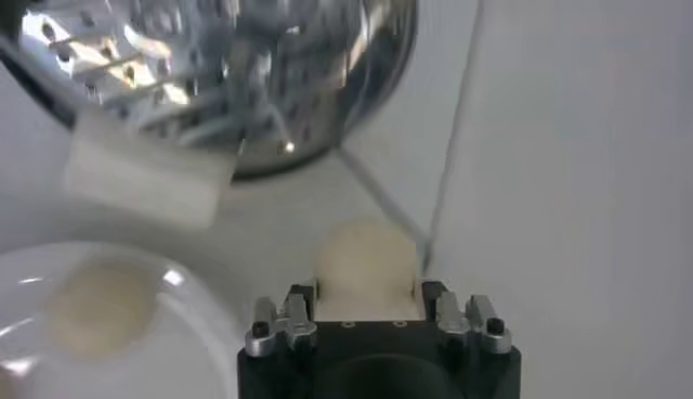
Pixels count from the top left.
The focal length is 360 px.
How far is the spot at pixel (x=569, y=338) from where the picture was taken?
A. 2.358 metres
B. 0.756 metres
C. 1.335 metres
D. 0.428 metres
D
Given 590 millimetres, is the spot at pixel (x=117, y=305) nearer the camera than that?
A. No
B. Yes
B
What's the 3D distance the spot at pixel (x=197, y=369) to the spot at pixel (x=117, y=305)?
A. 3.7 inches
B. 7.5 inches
A
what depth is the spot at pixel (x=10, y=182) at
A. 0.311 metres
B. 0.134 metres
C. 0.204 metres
A
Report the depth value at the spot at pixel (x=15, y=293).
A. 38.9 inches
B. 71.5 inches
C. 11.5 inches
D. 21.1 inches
C
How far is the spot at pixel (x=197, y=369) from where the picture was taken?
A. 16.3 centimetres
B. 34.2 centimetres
B
